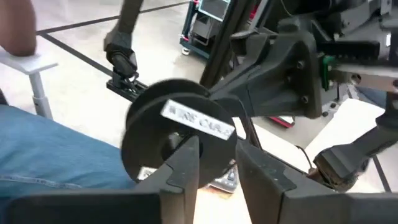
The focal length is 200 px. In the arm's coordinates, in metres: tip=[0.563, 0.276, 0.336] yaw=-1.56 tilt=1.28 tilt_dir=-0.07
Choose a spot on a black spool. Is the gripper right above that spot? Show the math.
Black spool: at (177, 134)
Going straight down, the gripper lands at: (211, 163)
Error right in the picture ≈ -0.023 m
Error up in the picture ≈ 0.003 m
Picture right, in the arm's axes = (cos(yaw), sin(yaw)) = (cos(-1.56), sin(-1.56)) = (0.011, -1.000)
Picture up, in the arm's axes = (-sin(yaw), cos(yaw)) = (1.000, 0.011)
Move = error right × picture right + error up × picture up = -0.023 × (0.011, -1.000) + 0.003 × (1.000, 0.011) = (0.003, 0.023) m
New position = tip + move = (0.563, 0.276) + (0.003, 0.023) = (0.566, 0.299) m
Distance to move = √(0.003² + 0.023²) = 0.023 m
Lined up (within 0.02 m)? 0.023 ≥ 0.02, so no
